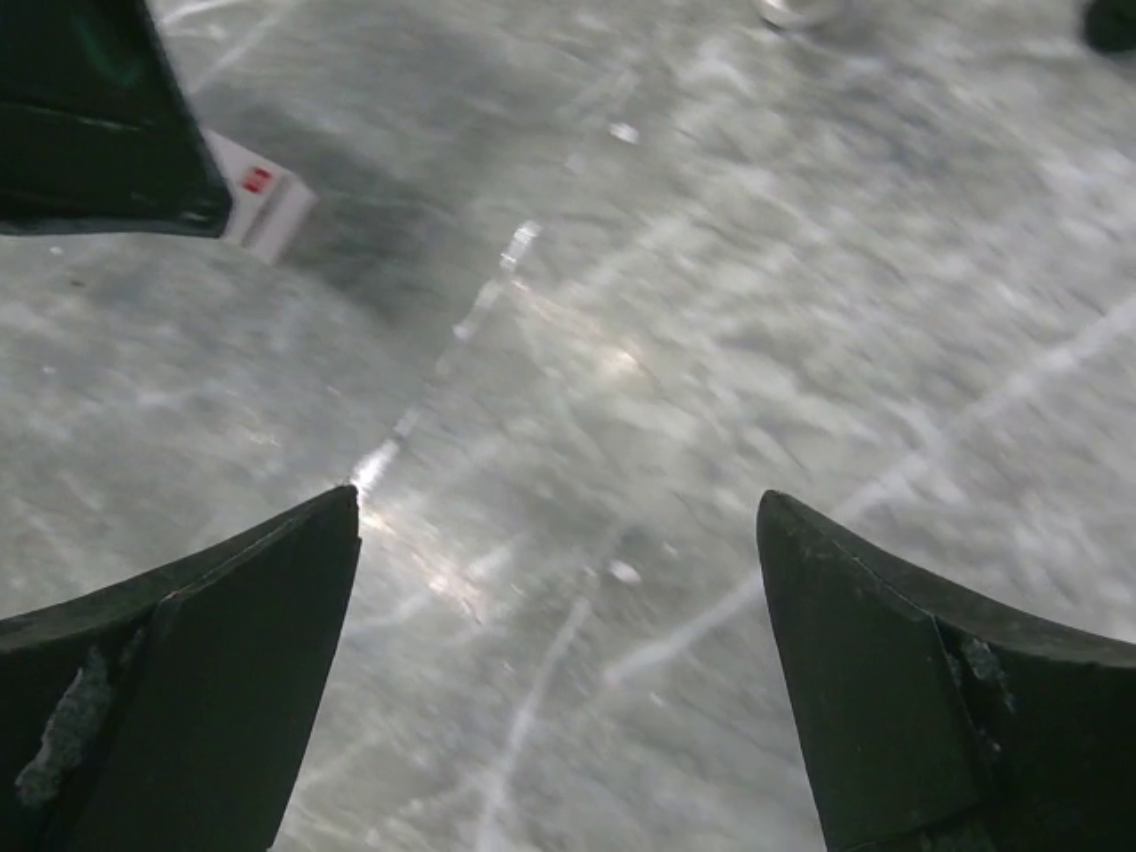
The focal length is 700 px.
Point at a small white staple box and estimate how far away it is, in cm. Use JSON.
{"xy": [274, 203], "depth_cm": 23.6}
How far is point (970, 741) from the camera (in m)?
0.068
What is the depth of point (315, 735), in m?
0.218
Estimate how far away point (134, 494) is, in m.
0.236
